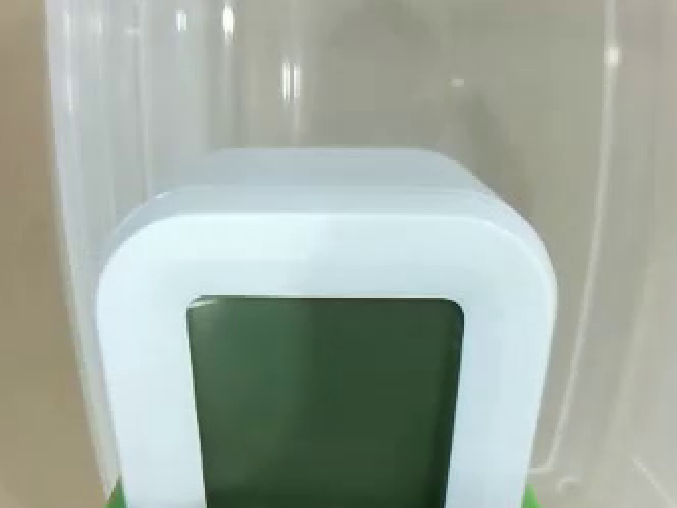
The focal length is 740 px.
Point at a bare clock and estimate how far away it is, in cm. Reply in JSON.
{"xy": [329, 393], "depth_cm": 10.0}
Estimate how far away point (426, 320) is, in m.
0.095
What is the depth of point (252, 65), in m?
0.257
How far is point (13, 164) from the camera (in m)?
0.272
